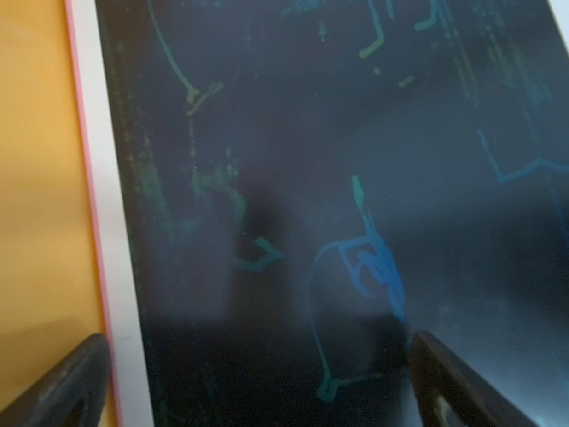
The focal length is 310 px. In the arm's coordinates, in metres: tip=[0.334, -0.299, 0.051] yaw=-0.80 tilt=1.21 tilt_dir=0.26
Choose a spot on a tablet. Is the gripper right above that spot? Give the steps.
Tablet: at (364, 170)
Where the gripper would land: (232, 352)
Error right in the picture ≈ 0.013 m
Error up in the picture ≈ 0.054 m
Picture right, in the arm's axes = (cos(yaw), sin(yaw)) = (cos(-0.80), sin(-0.80)) = (0.697, -0.717)
Picture up, in the arm's axes = (-sin(yaw), cos(yaw)) = (0.717, 0.697)
Move = error right · picture right + error up · picture up = 0.013 · (0.697, -0.717) + 0.054 · (0.717, 0.697) = (0.048, 0.028) m
New position = tip + move = (0.334, -0.299) + (0.048, 0.028) = (0.382, -0.271) m
Distance to move = √(0.048² + 0.028²) = 0.056 m
Lined up (within 0.02 m)? 0.056 ≥ 0.02, so no
